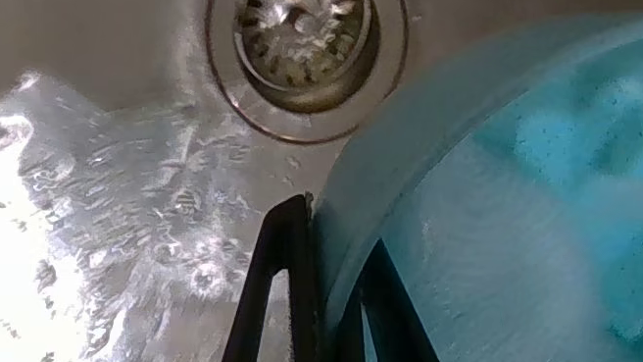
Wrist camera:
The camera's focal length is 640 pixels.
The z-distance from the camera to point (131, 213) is 0.31 m.
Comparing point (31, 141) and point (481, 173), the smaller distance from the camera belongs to point (481, 173).
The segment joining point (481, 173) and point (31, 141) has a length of 0.22 m.
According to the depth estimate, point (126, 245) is 0.31 m from the camera.
